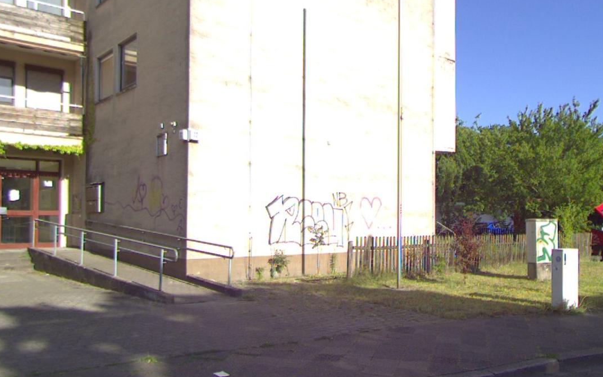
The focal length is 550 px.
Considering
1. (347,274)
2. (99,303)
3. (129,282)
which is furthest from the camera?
(347,274)

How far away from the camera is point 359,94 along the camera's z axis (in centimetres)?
1527

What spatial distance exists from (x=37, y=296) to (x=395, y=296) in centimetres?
624

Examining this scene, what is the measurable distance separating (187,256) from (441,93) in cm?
1022

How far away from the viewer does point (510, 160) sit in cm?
1871

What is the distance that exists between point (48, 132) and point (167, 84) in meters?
5.94

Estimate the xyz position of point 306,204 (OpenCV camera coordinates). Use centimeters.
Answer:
(13, 40, 1397)

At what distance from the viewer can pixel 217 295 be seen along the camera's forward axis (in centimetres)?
1006

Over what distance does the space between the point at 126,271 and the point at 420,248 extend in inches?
267

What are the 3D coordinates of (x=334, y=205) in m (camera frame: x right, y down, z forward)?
(0.89, 0.45, 14.58)

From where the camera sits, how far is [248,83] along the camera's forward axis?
1300 centimetres

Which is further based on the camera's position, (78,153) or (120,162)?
(78,153)

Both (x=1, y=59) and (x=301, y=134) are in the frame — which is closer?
(x=301, y=134)

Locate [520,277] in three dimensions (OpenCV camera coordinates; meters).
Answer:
(4.93, 1.93, 12.07)

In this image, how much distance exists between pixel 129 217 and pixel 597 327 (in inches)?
427

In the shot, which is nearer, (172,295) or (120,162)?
(172,295)

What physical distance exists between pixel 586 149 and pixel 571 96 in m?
1.86

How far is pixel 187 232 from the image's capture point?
39.1 ft

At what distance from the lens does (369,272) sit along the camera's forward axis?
1181 cm

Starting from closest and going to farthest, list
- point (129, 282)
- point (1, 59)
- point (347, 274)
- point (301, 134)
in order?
point (129, 282) < point (347, 274) < point (301, 134) < point (1, 59)

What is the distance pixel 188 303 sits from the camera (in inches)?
364

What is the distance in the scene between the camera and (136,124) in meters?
13.9

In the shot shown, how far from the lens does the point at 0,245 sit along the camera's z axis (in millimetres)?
17010
